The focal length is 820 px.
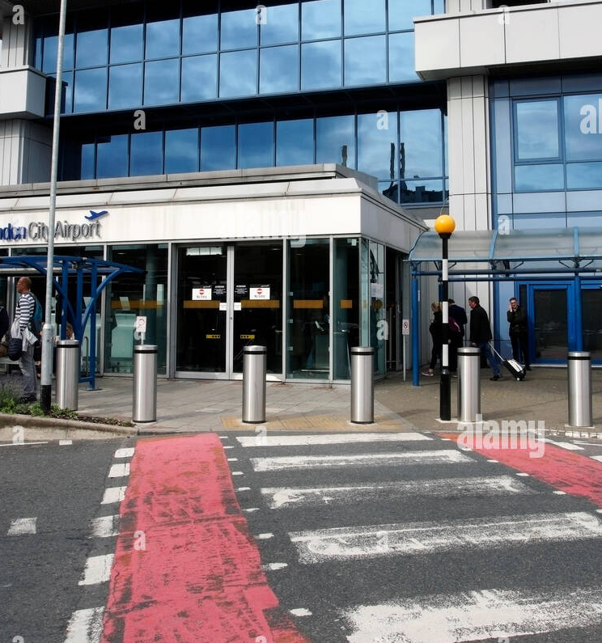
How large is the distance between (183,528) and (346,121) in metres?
19.1

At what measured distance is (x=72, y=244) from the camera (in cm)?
1921

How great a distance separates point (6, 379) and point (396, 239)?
375 inches

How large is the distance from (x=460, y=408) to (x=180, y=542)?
22.9 ft

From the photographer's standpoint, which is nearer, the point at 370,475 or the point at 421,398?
the point at 370,475

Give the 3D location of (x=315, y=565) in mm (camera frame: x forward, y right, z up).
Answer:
(5592, 94, -1616)

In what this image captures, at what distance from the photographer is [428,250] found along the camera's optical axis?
17.1 meters

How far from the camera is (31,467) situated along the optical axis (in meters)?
8.96

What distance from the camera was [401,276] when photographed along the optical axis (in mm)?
21022

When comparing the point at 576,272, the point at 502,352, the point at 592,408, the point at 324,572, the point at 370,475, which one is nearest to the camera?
the point at 324,572

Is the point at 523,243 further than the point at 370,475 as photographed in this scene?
Yes

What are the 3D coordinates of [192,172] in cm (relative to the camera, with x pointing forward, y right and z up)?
(2155, -290, 397)

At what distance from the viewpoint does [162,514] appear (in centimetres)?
695

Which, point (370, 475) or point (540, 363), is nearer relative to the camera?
point (370, 475)

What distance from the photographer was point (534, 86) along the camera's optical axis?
22.0 meters

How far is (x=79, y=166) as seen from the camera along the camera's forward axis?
88.8 ft

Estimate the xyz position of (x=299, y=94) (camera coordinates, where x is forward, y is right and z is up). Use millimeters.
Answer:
(23553, -34, 6627)

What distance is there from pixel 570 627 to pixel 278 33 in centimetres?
2236

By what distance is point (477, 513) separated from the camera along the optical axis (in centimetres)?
698

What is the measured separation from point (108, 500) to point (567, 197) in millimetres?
17372

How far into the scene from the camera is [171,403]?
1401cm

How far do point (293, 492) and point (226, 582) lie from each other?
2374mm

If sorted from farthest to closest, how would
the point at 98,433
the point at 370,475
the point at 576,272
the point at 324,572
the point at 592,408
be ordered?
the point at 576,272
the point at 592,408
the point at 98,433
the point at 370,475
the point at 324,572
